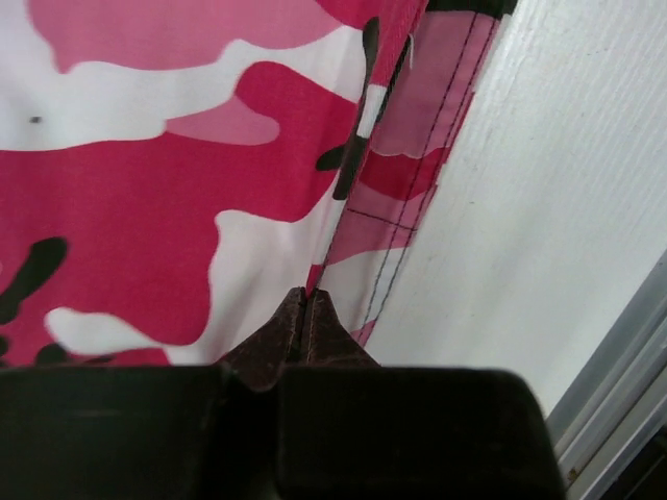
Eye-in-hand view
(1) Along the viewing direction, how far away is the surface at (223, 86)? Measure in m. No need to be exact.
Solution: 0.15 m
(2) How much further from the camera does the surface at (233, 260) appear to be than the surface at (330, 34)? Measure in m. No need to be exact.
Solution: 0.03 m
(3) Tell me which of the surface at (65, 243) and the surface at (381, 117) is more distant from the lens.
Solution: the surface at (65, 243)
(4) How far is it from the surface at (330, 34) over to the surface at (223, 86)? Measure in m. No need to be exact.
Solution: 0.04 m
